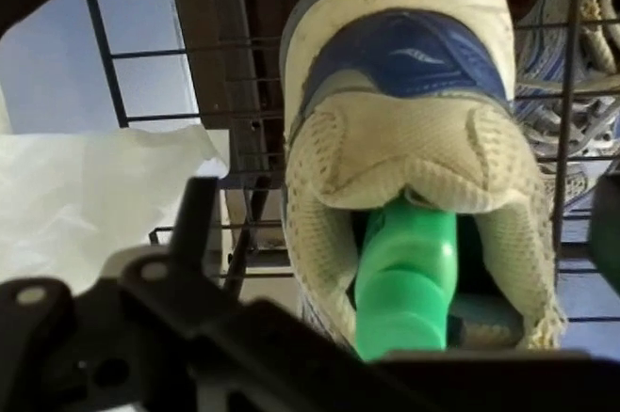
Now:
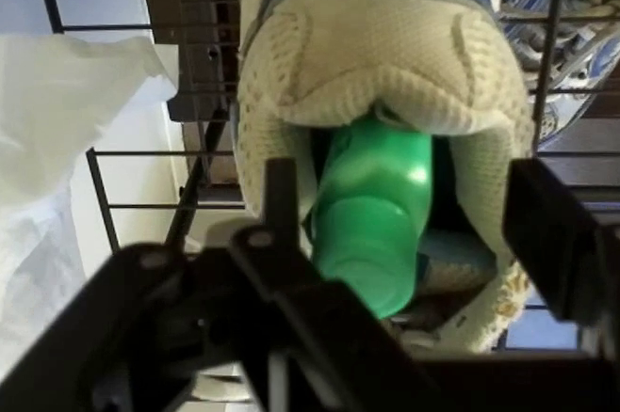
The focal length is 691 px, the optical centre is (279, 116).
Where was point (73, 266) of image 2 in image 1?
hidden
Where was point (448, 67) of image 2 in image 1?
[464, 156]
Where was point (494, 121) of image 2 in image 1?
[509, 199]
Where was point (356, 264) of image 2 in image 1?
[392, 329]
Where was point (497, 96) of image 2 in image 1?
[510, 177]
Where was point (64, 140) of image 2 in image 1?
[133, 221]
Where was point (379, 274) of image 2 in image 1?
[413, 337]
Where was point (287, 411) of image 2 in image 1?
on the gripper
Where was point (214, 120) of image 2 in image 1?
[258, 189]
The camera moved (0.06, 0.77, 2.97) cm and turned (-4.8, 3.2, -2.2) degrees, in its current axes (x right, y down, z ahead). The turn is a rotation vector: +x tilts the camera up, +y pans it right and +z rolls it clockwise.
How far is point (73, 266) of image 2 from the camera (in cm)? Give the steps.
Same point in image 1: hidden, so can't triangulate
Depth by eye ≈ 28.6 cm
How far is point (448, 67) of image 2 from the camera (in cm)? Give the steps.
Same point in image 1: (464, 156)
Lens distortion: small
Corrected for the turn = (464, 156) rotated by (4.8, -3.2, 2.2) degrees = (422, 104)
Disparity in y = 104 - 67 = 37 px
Pixels from centre = 104 - 116 = -12 px
Depth = (focal length · move down - pixels from centre · move ahead) / disparity = (691 · 0.77 - (-12) · 2.97) / 37 = (532.07 - (-35.64)) / 37 = 567.71 / 37 = 15.3 cm
